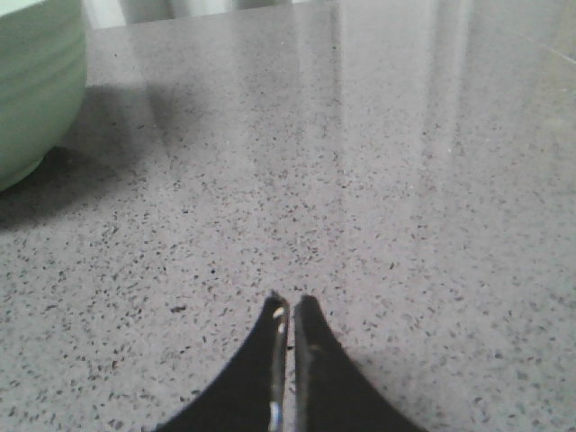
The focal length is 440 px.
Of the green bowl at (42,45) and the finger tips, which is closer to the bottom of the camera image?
the finger tips
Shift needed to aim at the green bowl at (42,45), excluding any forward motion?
12 centimetres left / 7 centimetres up
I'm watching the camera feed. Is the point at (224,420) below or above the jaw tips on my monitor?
below
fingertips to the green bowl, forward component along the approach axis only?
13 centimetres
